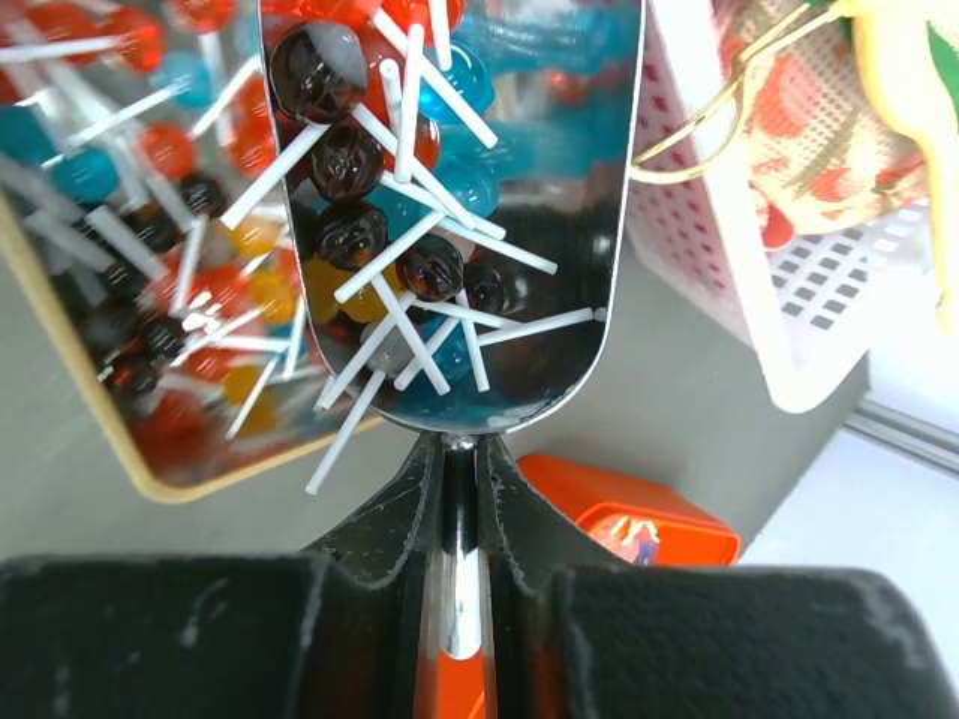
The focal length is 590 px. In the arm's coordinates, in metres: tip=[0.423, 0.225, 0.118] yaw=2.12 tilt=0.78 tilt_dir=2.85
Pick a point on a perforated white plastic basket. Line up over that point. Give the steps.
Perforated white plastic basket: pixel (803, 306)
Spot straight below the gripper: (330, 350)
Offset right in the image ≈ 0.202 m
Offset up in the image ≈ -0.001 m
Image right, in the arm's axes = (cos(yaw), sin(yaw)) = (cos(2.12), sin(2.12)) = (-0.522, 0.853)
Image up, in the arm's axes = (-sin(yaw), cos(yaw)) = (-0.853, -0.522)
Move = offset right × image right + offset up × image up = 0.202 × (-0.522, 0.853) + (-0.001) × (-0.853, -0.522) = (-0.105, 0.173) m
Target = tip + move = (0.423, 0.225) + (-0.105, 0.173) = (0.318, 0.398) m
Distance to move = √((-0.105)² + 0.173²) = 0.202 m
Already lined up (within 0.02 m)? 0.202 ≥ 0.02, so no
